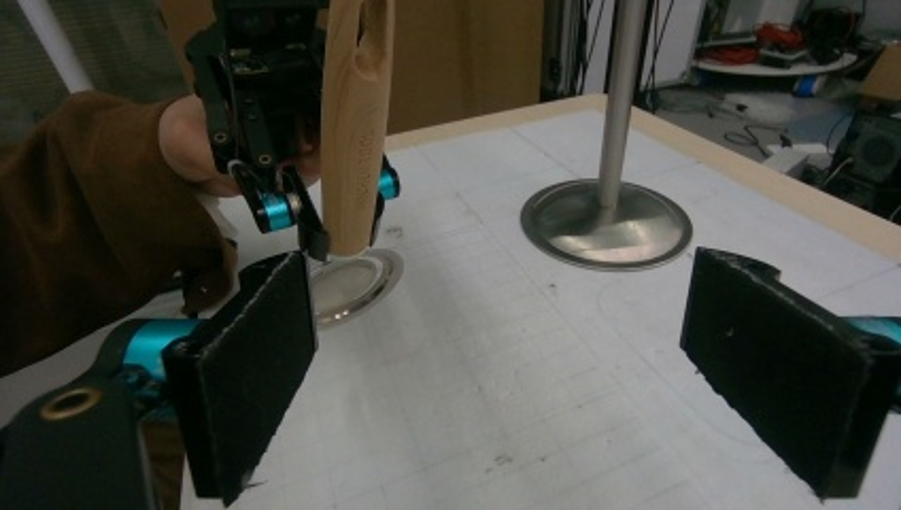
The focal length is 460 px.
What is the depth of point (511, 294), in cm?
35.0
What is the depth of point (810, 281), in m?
0.337
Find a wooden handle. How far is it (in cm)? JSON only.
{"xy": [355, 30], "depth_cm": 13.9}
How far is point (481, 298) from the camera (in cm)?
34.8
